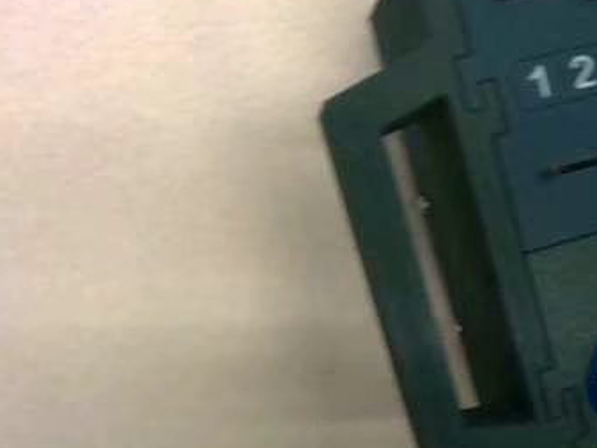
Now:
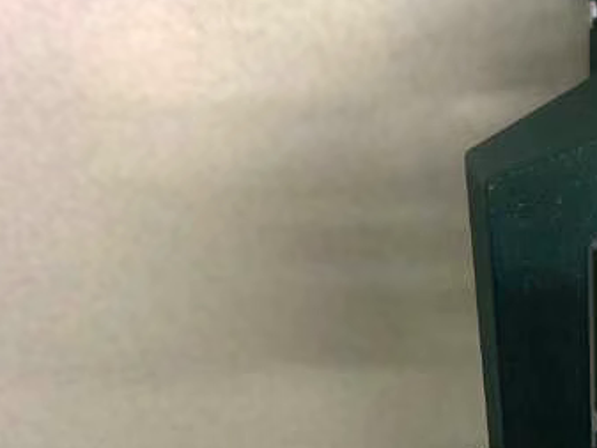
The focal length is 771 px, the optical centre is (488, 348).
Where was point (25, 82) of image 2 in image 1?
[88, 27]
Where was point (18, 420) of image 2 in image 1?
[49, 270]
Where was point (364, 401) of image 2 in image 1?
[305, 260]
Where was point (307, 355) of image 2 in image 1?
[264, 221]
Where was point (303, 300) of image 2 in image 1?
[262, 179]
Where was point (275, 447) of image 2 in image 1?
[239, 297]
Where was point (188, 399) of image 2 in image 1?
[177, 255]
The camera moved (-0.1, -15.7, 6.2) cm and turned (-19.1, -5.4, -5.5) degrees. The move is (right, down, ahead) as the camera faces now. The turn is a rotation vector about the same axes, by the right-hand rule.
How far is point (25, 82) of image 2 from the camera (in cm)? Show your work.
Match in image 1: (88, 27)
Lens distortion: small
With the camera's turn undone = (88, 27) rotated by (19.1, 5.4, 5.5) degrees = (146, -357)
Shift in y = -357 - 82 = -439 px
Pixels from centre = -357 - 348 = -705 px
Depth = (focal length * move down - pixels from centre * move ahead) / shift = (771 * (-15.7) - (-705) * 6.2) / (-439) = (-12104.7 - (-4371)) / (-439) = -7733.7 / (-439) = 17.6 cm
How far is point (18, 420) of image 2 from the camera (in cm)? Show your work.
Match in image 1: (49, 270)
Lens distortion: small
With the camera's turn undone = (49, 270) rotated by (19.1, 5.4, 5.5) degrees = (124, -41)
Shift in y = -41 - 420 = -461 px
Pixels from centre = -41 - 348 = -389 px
Depth = (focal length * move down - pixels from centre * move ahead) / shift = (771 * (-15.7) - (-389) * 6.2) / (-461) = (-12104.7 - (-2411.8)) / (-461) = -9692.9 / (-461) = 21.0 cm
